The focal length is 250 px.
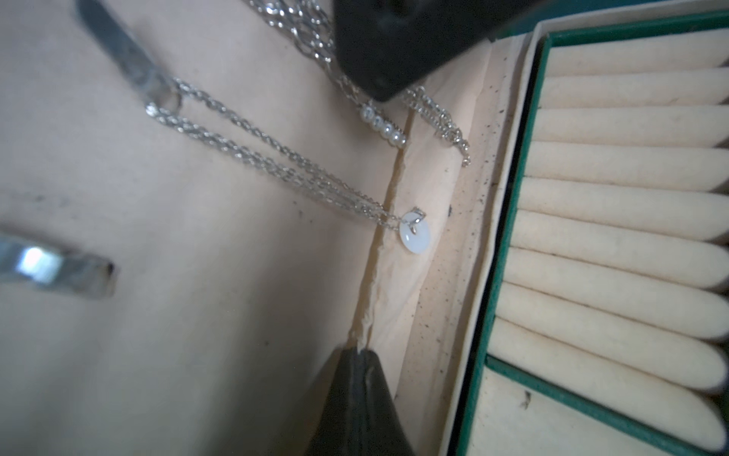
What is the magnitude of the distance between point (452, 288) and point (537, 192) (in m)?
0.06

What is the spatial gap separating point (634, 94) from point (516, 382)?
136 millimetres

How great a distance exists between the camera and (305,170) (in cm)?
8.9

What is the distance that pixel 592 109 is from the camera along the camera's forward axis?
0.412 ft

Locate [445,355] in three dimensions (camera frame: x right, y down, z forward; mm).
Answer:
(42, 63, 127)

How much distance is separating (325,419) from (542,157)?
0.15m

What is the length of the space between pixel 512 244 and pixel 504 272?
0.56 inches

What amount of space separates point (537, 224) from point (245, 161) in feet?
0.44

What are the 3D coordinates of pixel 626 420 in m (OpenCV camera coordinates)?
(0.095, 0.067, 0.092)

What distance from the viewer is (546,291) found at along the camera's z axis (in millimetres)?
117

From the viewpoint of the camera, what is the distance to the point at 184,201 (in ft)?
0.20

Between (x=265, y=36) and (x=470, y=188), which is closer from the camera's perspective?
(x=265, y=36)

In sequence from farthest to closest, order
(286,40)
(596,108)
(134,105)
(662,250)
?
(596,108)
(662,250)
(286,40)
(134,105)

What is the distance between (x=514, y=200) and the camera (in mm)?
134

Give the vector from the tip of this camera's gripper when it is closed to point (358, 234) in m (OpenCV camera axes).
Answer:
(-0.001, -0.045, 0.018)

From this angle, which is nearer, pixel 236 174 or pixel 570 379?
pixel 236 174

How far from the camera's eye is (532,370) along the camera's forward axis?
113 mm

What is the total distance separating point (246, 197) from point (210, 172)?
11 millimetres

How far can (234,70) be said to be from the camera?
6.7 centimetres

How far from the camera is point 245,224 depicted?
75mm

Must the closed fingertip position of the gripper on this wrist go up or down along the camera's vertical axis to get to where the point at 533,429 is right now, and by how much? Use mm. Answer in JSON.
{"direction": "down", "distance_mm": 30}

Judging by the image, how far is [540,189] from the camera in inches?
5.16

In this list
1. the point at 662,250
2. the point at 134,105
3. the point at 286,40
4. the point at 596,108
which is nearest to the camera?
the point at 134,105

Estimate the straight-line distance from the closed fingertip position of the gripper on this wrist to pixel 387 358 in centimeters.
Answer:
3.3

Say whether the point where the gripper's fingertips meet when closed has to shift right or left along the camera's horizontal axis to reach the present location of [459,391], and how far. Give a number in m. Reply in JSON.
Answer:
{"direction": "right", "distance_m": 0.046}

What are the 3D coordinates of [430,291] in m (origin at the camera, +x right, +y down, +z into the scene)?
(0.038, 0.035, 0.138)

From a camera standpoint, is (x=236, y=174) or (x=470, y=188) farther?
(x=470, y=188)
